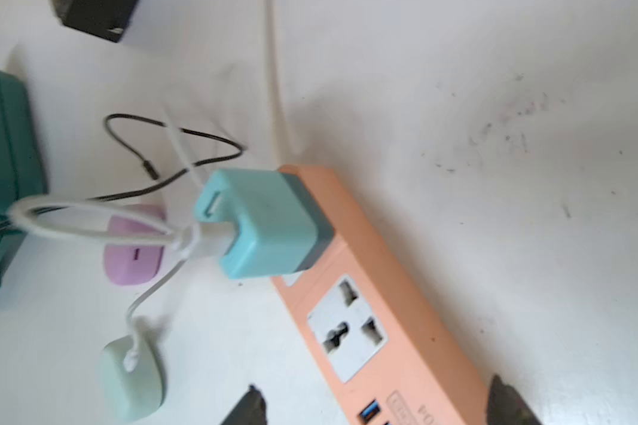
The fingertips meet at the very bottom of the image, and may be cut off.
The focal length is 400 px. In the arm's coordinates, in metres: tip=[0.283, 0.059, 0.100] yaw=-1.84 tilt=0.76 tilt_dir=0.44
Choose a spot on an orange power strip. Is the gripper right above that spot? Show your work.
Orange power strip: at (417, 332)
Where the gripper would land: (488, 330)
Error right in the picture ≈ -0.024 m
Error up in the picture ≈ 0.001 m
Picture right, in the arm's axes = (cos(yaw), sin(yaw)) = (cos(-1.84), sin(-1.84)) = (-0.266, -0.964)
Picture up, in the arm's axes = (-sin(yaw), cos(yaw)) = (0.964, -0.266)
Move = error right × picture right + error up × picture up = -0.024 × (-0.266, -0.964) + 0.001 × (0.964, -0.266) = (0.007, 0.023) m
Target = tip + move = (0.283, 0.059) + (0.007, 0.023) = (0.290, 0.082) m
Distance to move = √(0.007² + 0.023²) = 0.024 m
Lined up (within 0.02 m)? 0.024 ≥ 0.02, so no
